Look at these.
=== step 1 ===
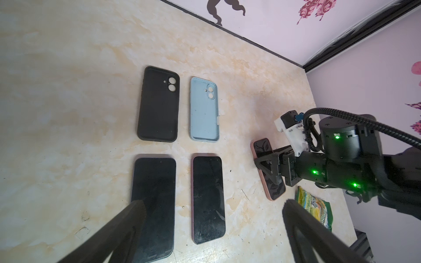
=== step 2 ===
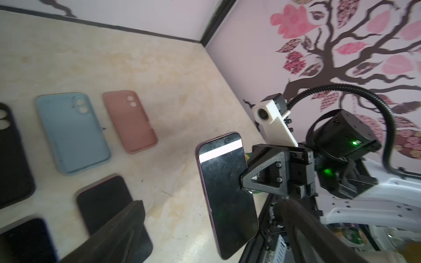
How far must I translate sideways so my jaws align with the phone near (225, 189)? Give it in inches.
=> 0.7 in to the right
